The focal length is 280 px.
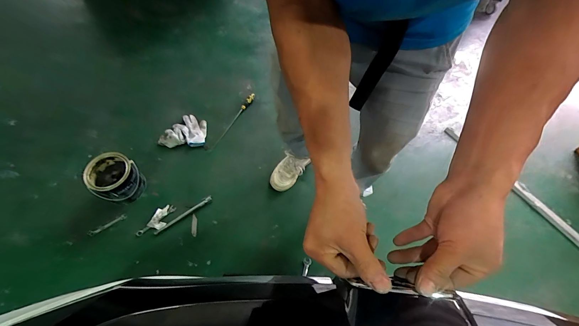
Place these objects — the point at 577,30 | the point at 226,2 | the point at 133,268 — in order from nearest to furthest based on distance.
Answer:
1. the point at 577,30
2. the point at 133,268
3. the point at 226,2

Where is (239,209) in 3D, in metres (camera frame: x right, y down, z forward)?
(-0.208, 0.195, 1.171)

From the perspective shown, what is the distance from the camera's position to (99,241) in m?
1.029

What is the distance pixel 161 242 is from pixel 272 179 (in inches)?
19.28

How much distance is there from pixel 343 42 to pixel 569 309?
4.775 ft

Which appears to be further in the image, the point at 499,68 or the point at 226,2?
the point at 226,2

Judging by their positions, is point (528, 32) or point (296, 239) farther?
point (296, 239)

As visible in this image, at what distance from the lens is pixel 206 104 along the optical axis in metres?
1.401

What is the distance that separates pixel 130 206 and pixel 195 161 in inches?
12.15

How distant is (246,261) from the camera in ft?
3.512

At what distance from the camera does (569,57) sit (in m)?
0.267

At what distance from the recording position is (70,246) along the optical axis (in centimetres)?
98.1

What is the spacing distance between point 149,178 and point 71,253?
363 millimetres

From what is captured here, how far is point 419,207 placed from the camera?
4.369 ft

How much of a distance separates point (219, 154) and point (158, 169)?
263 mm

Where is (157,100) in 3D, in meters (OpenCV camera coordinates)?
(-0.633, -0.301, 1.338)

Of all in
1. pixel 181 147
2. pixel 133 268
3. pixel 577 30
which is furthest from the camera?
pixel 181 147

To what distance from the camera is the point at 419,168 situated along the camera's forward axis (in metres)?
1.378

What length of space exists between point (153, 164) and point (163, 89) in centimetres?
40.9

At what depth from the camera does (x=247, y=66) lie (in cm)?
158.4

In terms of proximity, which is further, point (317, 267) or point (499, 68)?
point (317, 267)

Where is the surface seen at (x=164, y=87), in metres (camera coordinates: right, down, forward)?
(-0.610, -0.370, 1.363)

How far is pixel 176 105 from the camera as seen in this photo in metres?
1.421
